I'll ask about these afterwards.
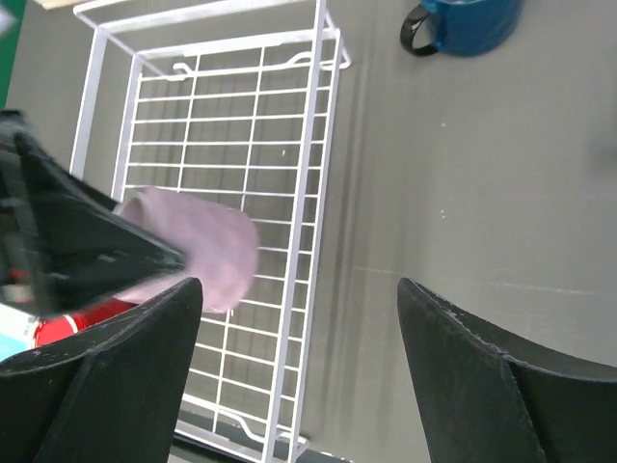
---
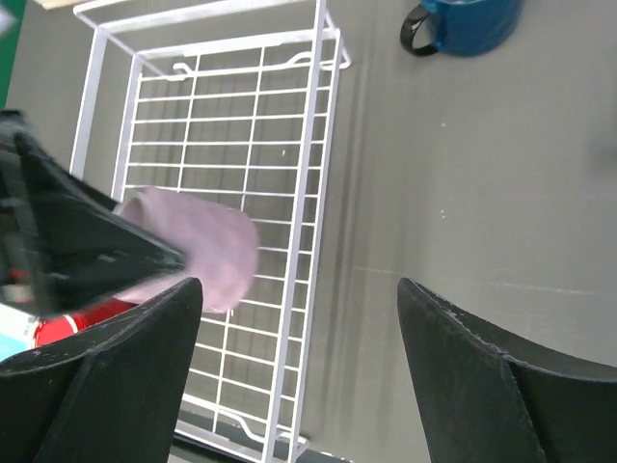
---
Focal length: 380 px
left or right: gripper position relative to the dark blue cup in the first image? left
